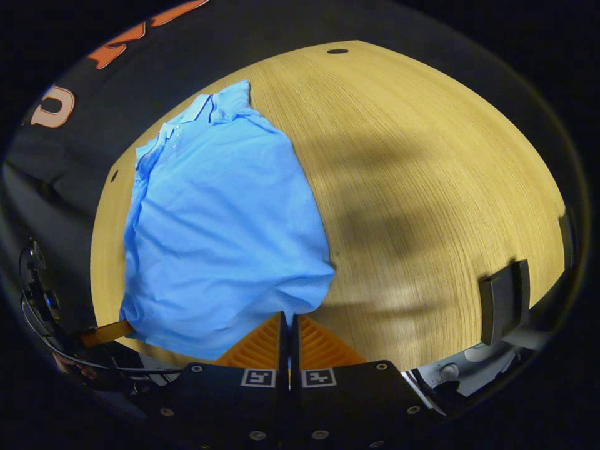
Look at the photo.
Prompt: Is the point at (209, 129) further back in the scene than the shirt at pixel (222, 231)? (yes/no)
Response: Yes

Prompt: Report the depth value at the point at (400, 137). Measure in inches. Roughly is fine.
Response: Roughly 7 inches

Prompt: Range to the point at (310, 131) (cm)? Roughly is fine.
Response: Roughly 21 centimetres

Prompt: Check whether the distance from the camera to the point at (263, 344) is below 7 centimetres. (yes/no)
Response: No

